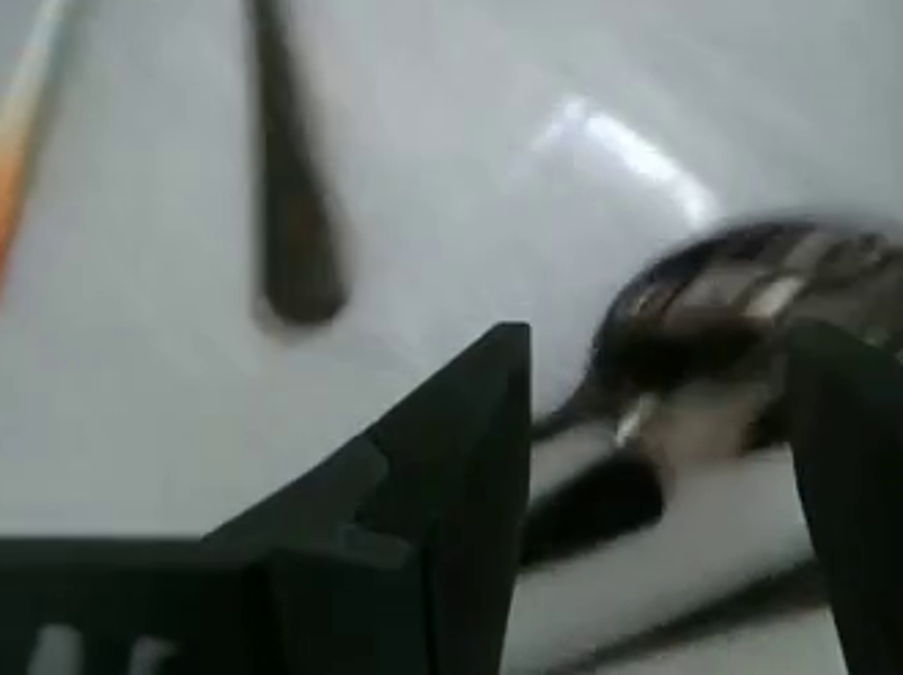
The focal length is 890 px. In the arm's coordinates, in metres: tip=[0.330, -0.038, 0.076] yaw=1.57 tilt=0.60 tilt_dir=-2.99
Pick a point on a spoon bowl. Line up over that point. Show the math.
Spoon bowl: at (758, 303)
Spot straight below the gripper: (653, 381)
Offset right in the picture: about 0.019 m
Offset up in the picture: about 0.013 m
Picture right, in the arm's axes = (cos(yaw), sin(yaw)) = (cos(1.57), sin(1.57)) = (0.001, 1.000)
Picture up, in the arm's axes = (-sin(yaw), cos(yaw)) = (-1.000, 0.001)
Move = offset right * picture right + offset up * picture up = 0.019 * (0.001, 1.000) + 0.013 * (-1.000, 0.001) = (-0.013, 0.019) m
Goal = tip + move = (0.330, -0.038) + (-0.013, 0.019) = (0.317, -0.019) m
Length of the move = sqrt((-0.013)^2 + 0.019^2) = 0.023 m
Lined up already (within 0.02 m)? 0.023 >= 0.02, so no
